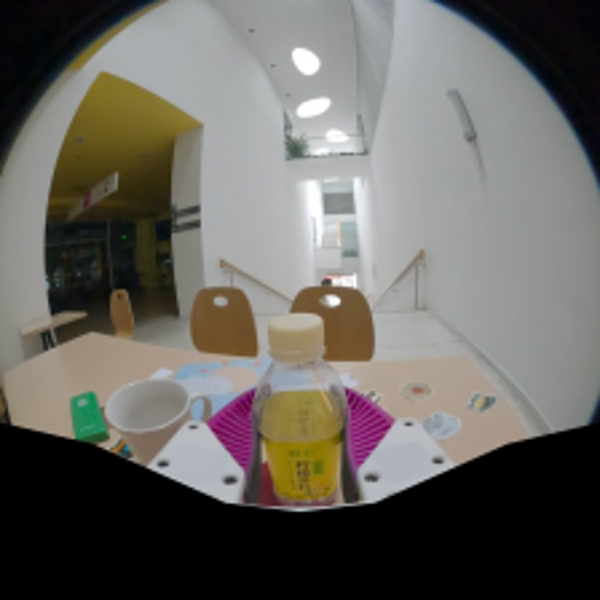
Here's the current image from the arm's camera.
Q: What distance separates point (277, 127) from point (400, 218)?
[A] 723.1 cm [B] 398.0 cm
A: [B]
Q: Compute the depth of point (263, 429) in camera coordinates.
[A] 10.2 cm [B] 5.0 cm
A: [A]
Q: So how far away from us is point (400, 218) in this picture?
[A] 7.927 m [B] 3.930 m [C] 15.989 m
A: [B]
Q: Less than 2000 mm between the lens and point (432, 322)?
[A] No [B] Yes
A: [A]
